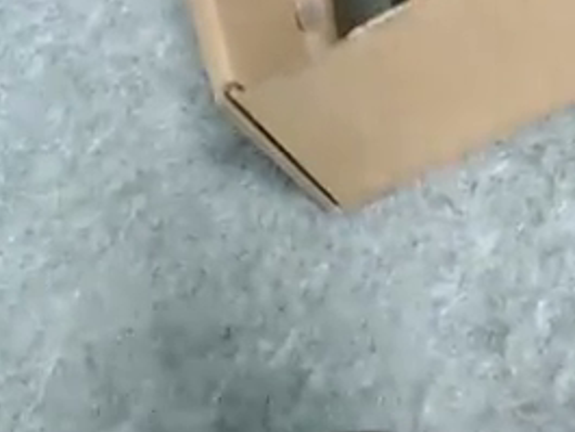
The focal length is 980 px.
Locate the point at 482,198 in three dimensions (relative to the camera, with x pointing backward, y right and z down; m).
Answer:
(-0.207, 0.041, -0.004)

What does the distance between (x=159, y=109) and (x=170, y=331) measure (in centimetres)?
6.3

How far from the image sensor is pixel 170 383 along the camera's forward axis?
0.737 ft

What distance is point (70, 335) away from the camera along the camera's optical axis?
245mm

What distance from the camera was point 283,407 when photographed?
0.682 feet

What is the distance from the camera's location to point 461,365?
0.631ft

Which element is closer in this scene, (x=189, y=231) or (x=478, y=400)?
(x=478, y=400)

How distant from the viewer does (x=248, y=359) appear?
0.713 feet

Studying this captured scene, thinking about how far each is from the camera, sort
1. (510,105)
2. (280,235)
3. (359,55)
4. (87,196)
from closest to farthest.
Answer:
(359,55) < (510,105) < (280,235) < (87,196)

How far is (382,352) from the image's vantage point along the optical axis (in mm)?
202

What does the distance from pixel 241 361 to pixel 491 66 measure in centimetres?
8.4

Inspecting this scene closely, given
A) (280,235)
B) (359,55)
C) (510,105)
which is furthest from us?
(280,235)

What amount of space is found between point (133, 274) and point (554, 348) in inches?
4.21

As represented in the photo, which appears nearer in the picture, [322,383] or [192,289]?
[322,383]

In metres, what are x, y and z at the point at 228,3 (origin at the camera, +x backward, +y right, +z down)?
(-0.201, -0.011, -0.042)

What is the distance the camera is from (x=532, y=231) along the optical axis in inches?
7.78

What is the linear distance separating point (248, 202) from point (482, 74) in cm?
7.0

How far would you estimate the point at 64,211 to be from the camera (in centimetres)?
26.4

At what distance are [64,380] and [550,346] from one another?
118mm

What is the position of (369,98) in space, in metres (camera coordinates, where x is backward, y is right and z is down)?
(-0.190, 0.016, -0.022)

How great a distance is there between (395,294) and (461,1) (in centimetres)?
6.4

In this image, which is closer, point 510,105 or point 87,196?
point 510,105

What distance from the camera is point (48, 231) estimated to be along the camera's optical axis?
0.864ft
